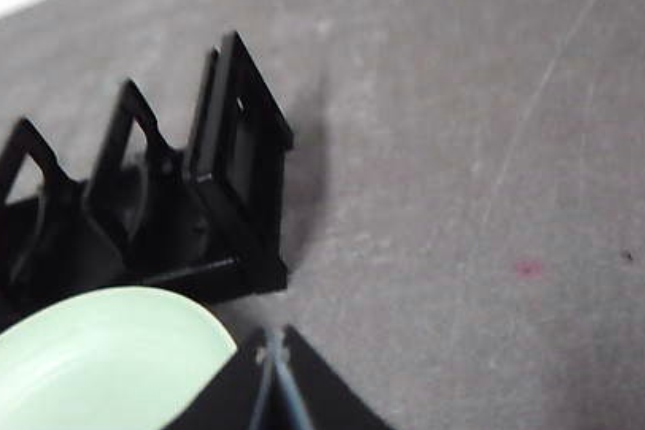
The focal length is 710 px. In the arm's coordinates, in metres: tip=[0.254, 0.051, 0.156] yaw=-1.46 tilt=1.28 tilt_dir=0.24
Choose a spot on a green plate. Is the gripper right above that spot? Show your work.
Green plate: at (64, 408)
Where the gripper would land: below the image
Error right in the image: about -0.172 m
Error up in the image: about 0.134 m
Image right, in the arm's axes = (cos(yaw), sin(yaw)) = (cos(-1.46), sin(-1.46)) = (0.111, -0.994)
Image up, in the arm's axes = (-sin(yaw), cos(yaw)) = (0.994, 0.111)
Move = error right * image right + error up * image up = -0.172 * (0.111, -0.994) + 0.134 * (0.994, 0.111) = (0.114, 0.186) m
Goal = tip + move = (0.254, 0.051) + (0.114, 0.186) = (0.368, 0.237) m
Length of the move = sqrt(0.114^2 + 0.186^2) = 0.218 m
Lined up (within 0.02 m)? 0.218 >= 0.02, so no
